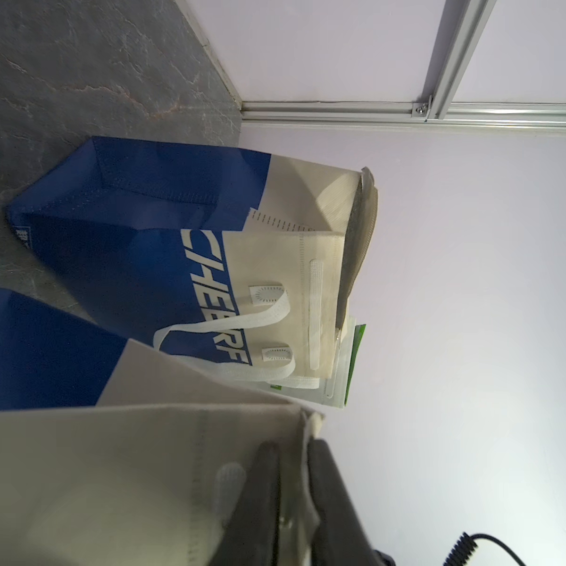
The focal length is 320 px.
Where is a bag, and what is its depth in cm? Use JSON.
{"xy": [205, 246], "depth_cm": 22.0}
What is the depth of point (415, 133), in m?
0.644
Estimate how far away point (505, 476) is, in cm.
59.5
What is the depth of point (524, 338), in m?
0.594
